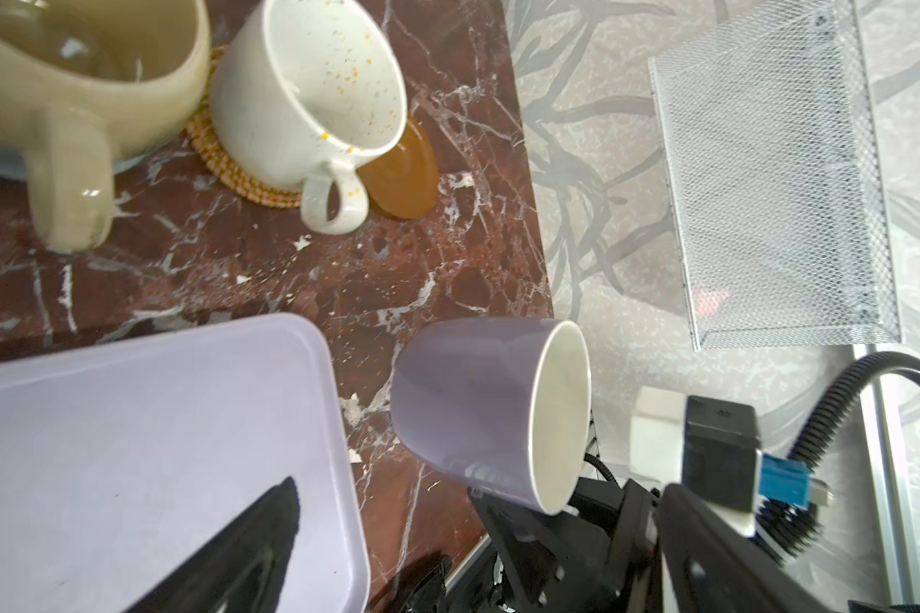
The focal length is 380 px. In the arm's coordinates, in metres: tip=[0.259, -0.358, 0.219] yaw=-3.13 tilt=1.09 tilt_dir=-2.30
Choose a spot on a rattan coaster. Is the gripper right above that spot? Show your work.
Rattan coaster: at (272, 197)
Where the gripper would land: (188, 447)
Offset right in the picture ≈ 0.026 m
Offset up in the picture ≈ 0.155 m
Picture right, in the arm's axes = (cos(yaw), sin(yaw)) = (cos(-3.13), sin(-3.13)) = (-1.000, -0.012)
Picture up, in the arm's axes = (-sin(yaw), cos(yaw)) = (0.012, -1.000)
Move = offset right × picture right + offset up × picture up = 0.026 × (-1.000, -0.012) + 0.155 × (0.012, -1.000) = (-0.024, -0.155) m
New position = tip + move = (0.259, -0.358) + (-0.024, -0.155) = (0.235, -0.513) m
Distance to move = √((-0.024)² + (-0.155)²) = 0.157 m
Lined up (within 0.02 m)? 0.157 ≥ 0.02, so no
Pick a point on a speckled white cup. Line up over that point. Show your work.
Speckled white cup: at (272, 114)
Where the gripper would land: (188, 447)
Offset right in the picture ≈ -0.011 m, ignoring height (the point only appears right of the landing spot because of the viewpoint)
Offset up in the picture ≈ 0.159 m
Picture right, in the arm's axes = (cos(yaw), sin(yaw)) = (cos(-3.13), sin(-3.13)) = (-1.000, -0.012)
Picture up, in the arm's axes = (-sin(yaw), cos(yaw)) = (0.012, -1.000)
Move = offset right × picture right + offset up × picture up = -0.011 × (-1.000, -0.012) + 0.159 × (0.012, -1.000) = (0.013, -0.159) m
New position = tip + move = (0.259, -0.358) + (0.013, -0.159) = (0.272, -0.517) m
Distance to move = √(0.013² + (-0.159)²) = 0.160 m
Lined up already (within 0.02 m)? 0.160 ≥ 0.02, so no
